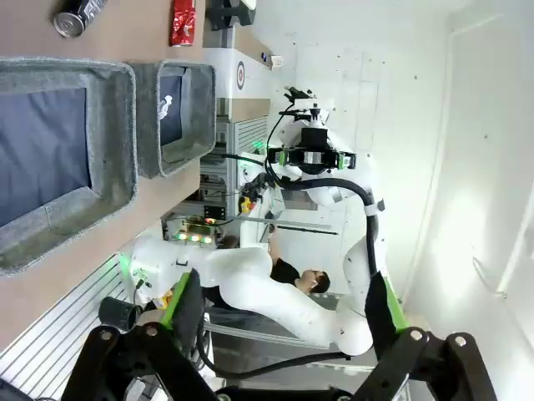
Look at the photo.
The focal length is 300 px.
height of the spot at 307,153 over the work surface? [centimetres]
34 cm

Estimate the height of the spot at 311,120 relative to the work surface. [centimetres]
34 cm

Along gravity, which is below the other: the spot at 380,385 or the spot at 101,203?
the spot at 101,203

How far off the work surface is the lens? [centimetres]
37 cm

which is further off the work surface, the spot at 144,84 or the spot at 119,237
the spot at 144,84

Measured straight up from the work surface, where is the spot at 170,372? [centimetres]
34 cm

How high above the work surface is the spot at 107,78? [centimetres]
3 cm

